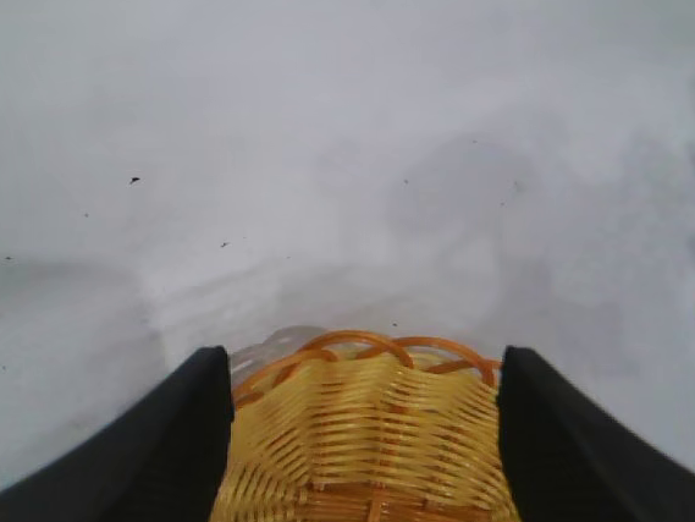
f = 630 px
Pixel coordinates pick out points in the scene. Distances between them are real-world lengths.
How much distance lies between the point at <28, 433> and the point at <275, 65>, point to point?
Approximately 16.7 cm.
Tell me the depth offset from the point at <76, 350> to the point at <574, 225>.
6.7 cm more distance.
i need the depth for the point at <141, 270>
About 23.6 cm from the camera.
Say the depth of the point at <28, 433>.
I'd say 21.7 cm.
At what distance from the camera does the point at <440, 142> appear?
Depth: 28.3 cm.
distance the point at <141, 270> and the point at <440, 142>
Looks like 13.9 cm.
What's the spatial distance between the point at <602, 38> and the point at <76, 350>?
Best guess: 28.2 cm.
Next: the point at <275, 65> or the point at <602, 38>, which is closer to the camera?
That's the point at <275, 65>.
